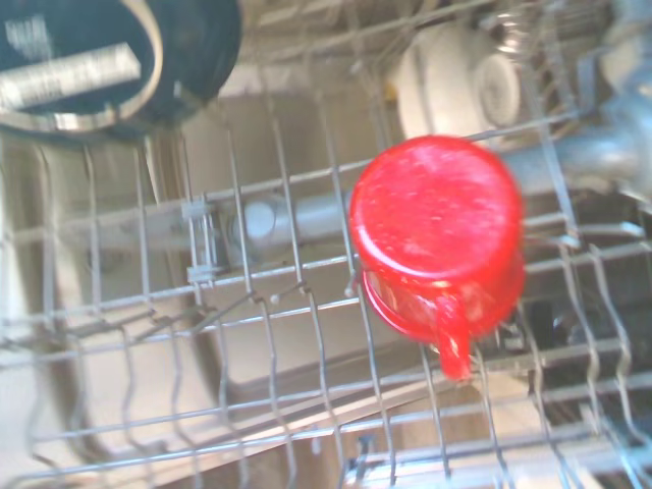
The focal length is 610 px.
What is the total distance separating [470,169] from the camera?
0.280 m

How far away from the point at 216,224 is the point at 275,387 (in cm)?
26.8

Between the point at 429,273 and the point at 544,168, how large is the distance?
0.145 metres

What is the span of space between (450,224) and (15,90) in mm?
246

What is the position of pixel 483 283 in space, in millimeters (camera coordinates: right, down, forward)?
(66, 16, 271)

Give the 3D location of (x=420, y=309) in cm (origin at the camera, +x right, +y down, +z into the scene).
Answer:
(4.1, 2.9, 29.3)

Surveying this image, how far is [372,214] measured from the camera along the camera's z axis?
0.280m

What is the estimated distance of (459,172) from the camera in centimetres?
28.0

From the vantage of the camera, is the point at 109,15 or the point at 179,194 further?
the point at 179,194

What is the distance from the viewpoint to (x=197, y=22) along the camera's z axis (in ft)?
1.074

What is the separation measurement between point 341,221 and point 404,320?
0.085 metres

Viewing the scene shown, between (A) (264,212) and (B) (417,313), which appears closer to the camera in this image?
(B) (417,313)

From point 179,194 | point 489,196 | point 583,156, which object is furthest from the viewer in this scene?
point 179,194

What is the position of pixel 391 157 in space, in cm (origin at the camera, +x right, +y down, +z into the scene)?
(2.7, -4.3, 29.1)

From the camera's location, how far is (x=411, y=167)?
28.7cm

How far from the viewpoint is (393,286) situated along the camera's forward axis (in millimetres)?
290

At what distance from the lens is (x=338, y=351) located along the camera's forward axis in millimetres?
654

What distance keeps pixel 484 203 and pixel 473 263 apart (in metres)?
0.029

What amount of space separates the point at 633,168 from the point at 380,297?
156mm

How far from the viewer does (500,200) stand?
27.1 cm

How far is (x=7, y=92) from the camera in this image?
1.101ft

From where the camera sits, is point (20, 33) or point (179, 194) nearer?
point (20, 33)

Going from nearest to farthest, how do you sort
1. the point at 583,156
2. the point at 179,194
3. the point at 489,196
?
the point at 489,196 → the point at 583,156 → the point at 179,194
